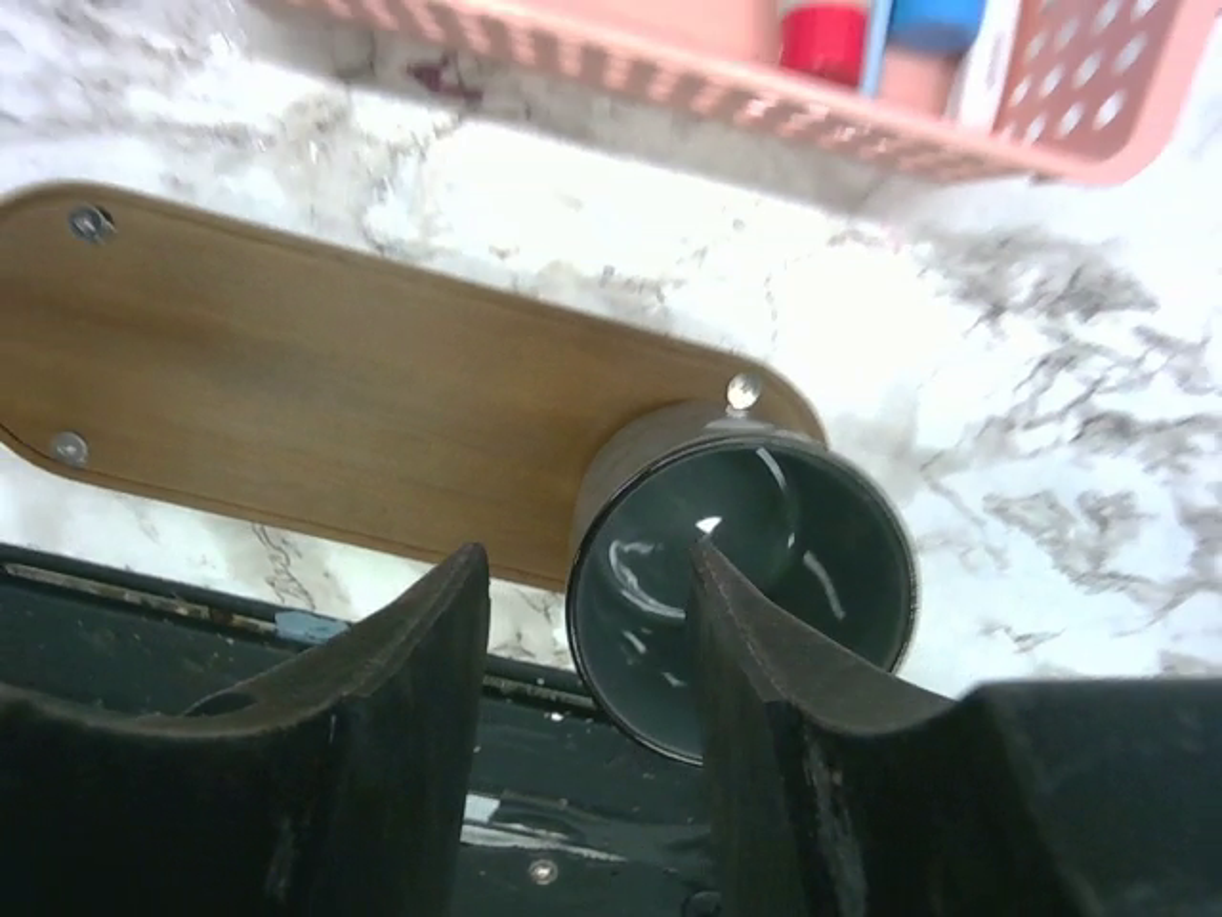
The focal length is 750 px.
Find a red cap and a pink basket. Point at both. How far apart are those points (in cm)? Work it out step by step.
Red cap: at (821, 37), depth ≈ 23.5 cm
Pink basket: at (1100, 71), depth ≈ 21.5 cm
Difference in the image plane ≈ 7.9 cm
Depth difference = 23.5 - 21.5 = 2.0 cm
Distance = sqrt(difference in the image plane^2 + depth difference^2) = sqrt(7.9^2 + 2.0^2) = 8.1 cm
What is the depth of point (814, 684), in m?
0.078
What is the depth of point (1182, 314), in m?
0.297
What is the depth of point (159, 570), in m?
0.295
